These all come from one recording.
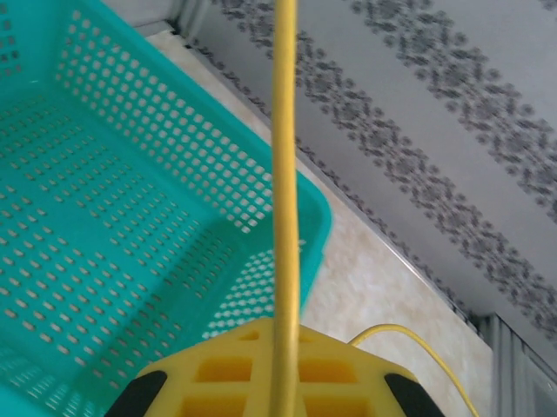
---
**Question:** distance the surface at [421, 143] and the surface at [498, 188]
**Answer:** 0.12m

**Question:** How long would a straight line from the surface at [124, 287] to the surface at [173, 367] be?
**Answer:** 0.26m

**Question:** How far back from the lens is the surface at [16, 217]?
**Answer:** 0.28m

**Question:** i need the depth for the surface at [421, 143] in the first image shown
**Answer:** 0.49m

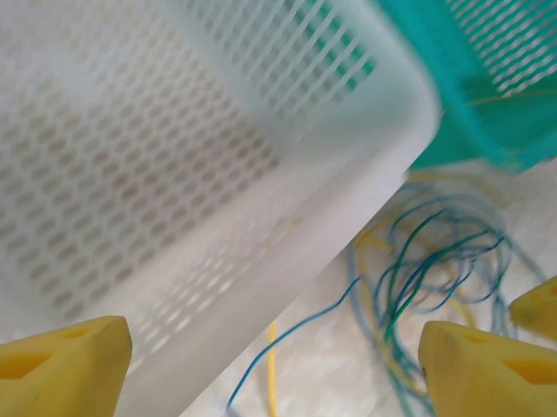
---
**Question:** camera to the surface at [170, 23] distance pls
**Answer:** 0.25m

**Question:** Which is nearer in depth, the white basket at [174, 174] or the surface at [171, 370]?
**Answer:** the surface at [171, 370]

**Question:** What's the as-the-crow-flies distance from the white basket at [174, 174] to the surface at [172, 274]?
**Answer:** 0.07m

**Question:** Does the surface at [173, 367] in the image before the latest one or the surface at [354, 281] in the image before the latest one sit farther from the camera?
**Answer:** the surface at [354, 281] in the image before the latest one

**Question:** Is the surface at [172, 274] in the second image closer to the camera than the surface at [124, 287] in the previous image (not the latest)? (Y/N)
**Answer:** Y

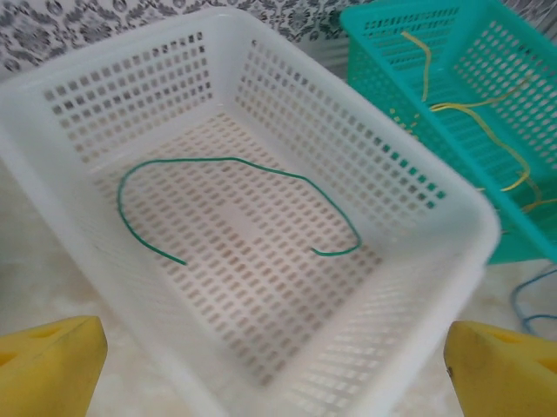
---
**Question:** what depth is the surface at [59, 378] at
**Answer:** 0.08m

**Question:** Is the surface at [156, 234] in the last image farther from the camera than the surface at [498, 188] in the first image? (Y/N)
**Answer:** N

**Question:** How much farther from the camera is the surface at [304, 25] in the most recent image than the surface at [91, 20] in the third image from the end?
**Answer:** 0.15m

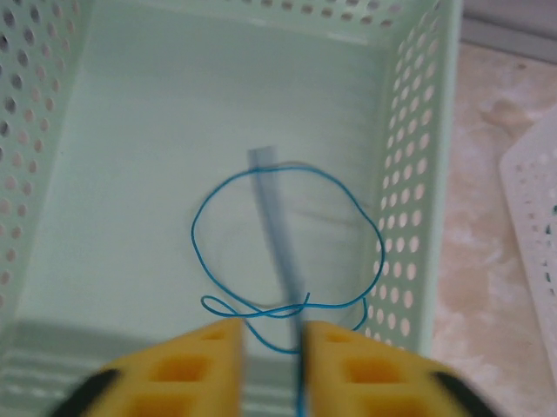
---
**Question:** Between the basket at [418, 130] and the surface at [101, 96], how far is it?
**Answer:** 0.22m

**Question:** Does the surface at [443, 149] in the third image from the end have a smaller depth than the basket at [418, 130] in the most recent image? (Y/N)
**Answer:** N

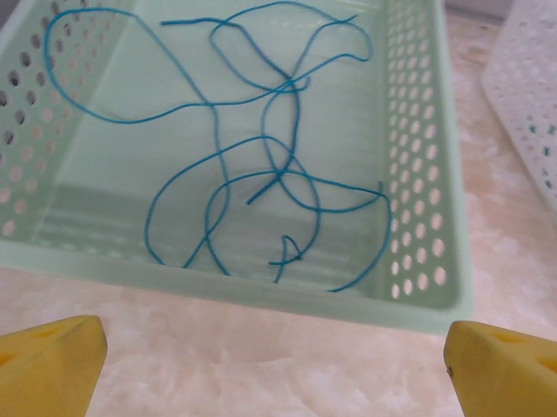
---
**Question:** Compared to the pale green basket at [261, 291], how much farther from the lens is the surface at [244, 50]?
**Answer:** 0.16m

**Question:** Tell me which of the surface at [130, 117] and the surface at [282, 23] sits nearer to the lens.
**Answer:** the surface at [130, 117]

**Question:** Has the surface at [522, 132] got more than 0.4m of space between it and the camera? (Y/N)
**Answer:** N

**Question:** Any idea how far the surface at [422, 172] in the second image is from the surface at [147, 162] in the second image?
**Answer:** 0.24m

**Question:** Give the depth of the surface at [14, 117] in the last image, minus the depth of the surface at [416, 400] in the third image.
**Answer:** -0.10m

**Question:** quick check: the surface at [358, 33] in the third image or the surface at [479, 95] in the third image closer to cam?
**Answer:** the surface at [358, 33] in the third image

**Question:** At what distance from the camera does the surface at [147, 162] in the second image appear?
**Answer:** 0.22m

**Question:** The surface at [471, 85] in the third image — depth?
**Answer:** 0.51m

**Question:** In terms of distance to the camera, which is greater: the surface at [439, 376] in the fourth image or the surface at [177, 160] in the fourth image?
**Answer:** the surface at [177, 160] in the fourth image

